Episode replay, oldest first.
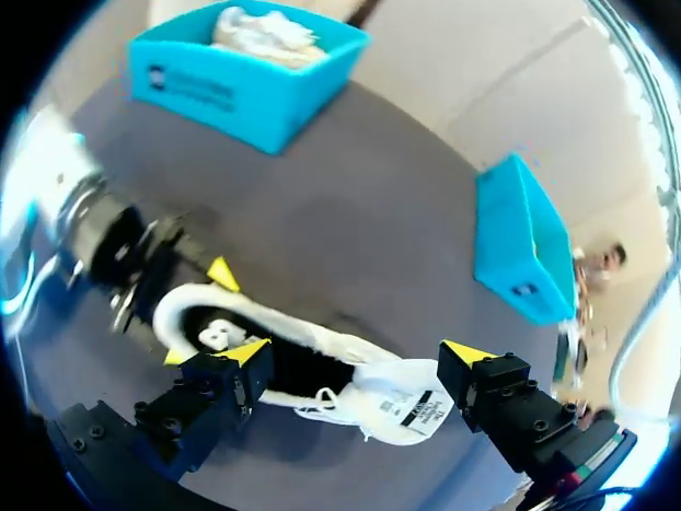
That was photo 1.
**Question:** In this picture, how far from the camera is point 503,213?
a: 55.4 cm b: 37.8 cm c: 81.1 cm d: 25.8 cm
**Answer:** b

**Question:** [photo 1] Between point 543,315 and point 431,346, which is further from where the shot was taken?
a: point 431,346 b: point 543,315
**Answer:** b

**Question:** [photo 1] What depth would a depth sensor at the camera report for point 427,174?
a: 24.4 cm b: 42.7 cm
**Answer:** b

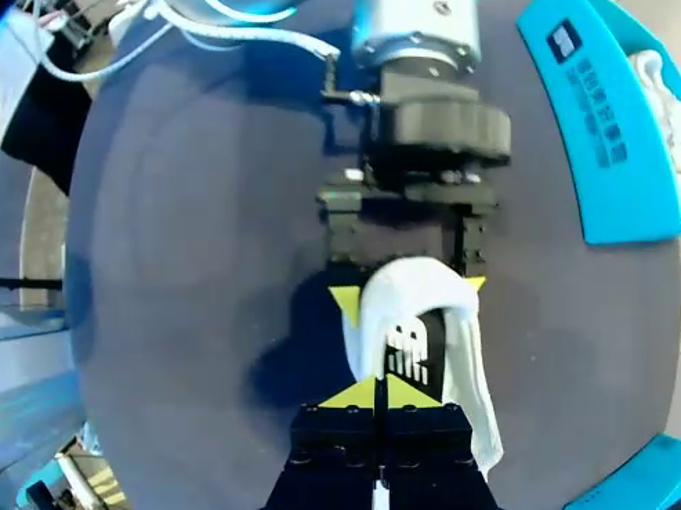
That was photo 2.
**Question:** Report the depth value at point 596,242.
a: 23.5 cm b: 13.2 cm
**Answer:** a

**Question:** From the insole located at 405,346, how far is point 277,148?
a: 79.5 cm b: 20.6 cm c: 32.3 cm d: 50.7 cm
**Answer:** b

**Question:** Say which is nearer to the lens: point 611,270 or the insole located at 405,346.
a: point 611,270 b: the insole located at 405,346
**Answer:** b

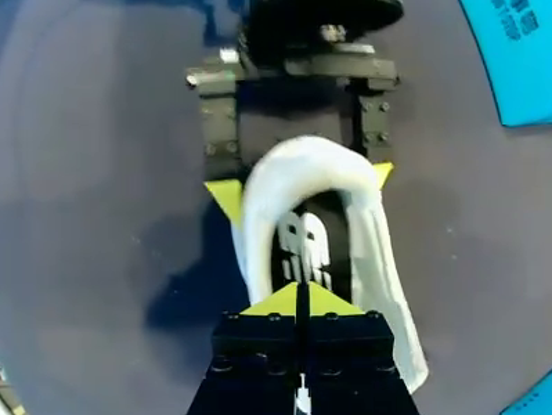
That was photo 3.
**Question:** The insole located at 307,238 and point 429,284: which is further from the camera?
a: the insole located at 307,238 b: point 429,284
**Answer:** b

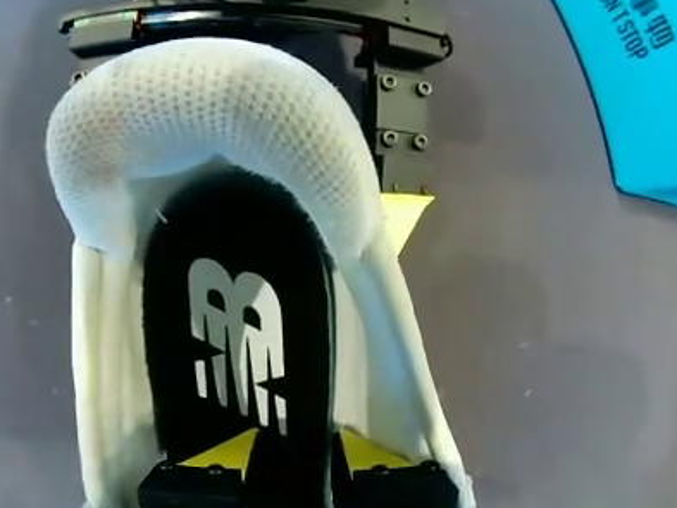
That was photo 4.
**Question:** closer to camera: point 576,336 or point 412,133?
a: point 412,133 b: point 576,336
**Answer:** a

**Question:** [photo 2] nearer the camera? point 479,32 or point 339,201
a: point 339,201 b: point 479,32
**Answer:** a

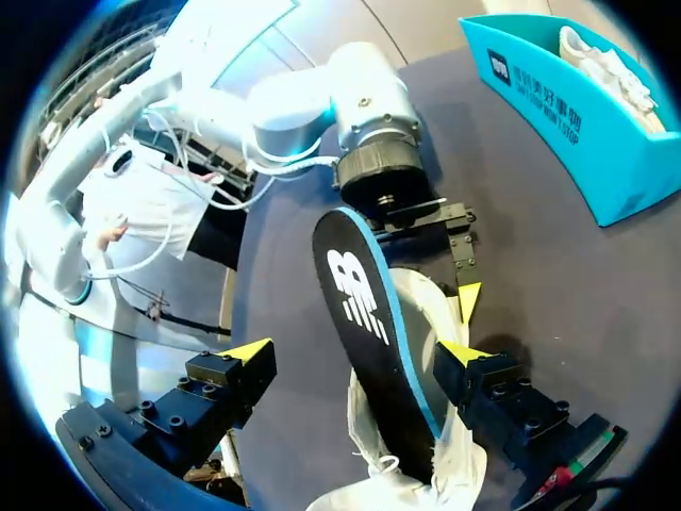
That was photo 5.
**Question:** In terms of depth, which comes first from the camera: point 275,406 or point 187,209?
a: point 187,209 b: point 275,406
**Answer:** b

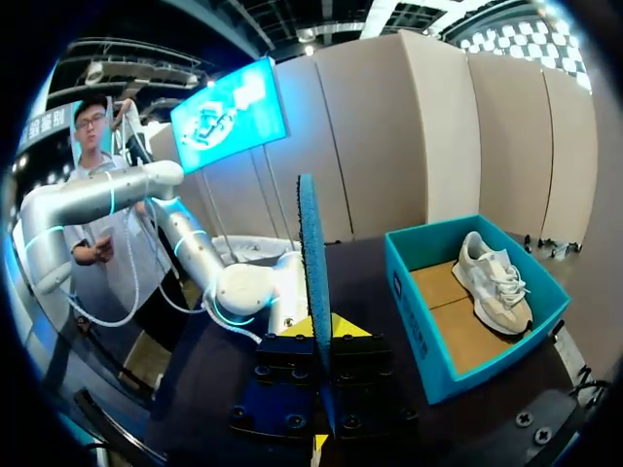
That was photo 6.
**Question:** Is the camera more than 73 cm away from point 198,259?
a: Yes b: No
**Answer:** b

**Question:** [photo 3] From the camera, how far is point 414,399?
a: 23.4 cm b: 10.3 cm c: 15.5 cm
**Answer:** a

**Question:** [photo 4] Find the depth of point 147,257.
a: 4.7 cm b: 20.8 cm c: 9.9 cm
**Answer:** c

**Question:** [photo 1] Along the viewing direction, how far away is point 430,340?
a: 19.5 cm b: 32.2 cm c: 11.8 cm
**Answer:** b

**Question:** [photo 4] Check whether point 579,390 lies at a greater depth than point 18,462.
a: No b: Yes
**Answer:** b

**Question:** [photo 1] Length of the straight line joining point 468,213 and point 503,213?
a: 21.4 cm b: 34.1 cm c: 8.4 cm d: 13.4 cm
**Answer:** c

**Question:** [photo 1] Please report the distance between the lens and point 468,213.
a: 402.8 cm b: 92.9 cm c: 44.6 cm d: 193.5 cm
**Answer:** c

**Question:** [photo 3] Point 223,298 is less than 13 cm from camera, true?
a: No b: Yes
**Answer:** a

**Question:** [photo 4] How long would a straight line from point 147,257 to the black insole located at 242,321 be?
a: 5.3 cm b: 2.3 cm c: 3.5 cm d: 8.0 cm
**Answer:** c

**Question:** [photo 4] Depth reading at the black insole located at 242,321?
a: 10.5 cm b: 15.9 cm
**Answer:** a

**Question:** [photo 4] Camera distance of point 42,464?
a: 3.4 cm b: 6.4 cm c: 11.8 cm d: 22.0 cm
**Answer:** c

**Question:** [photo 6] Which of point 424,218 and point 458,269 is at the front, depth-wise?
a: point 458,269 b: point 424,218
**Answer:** a

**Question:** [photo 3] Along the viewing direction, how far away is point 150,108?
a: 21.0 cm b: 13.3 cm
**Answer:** a

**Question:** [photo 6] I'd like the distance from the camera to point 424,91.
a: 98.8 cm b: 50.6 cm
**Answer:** a

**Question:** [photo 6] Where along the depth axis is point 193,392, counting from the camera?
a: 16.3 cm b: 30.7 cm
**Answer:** b

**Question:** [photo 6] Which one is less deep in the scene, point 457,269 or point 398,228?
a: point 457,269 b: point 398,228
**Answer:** a

